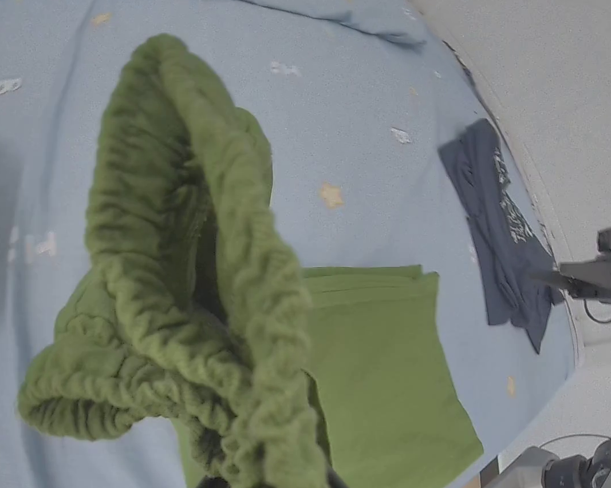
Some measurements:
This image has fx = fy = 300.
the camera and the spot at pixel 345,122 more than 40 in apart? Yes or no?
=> no
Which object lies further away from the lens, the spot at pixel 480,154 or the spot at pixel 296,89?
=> The spot at pixel 480,154 is more distant.
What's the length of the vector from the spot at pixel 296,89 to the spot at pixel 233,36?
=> They're about 5.8 in apart.
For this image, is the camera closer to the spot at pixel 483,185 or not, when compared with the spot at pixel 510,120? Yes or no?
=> yes
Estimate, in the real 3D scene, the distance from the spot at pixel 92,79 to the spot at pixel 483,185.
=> approx 26.6 in
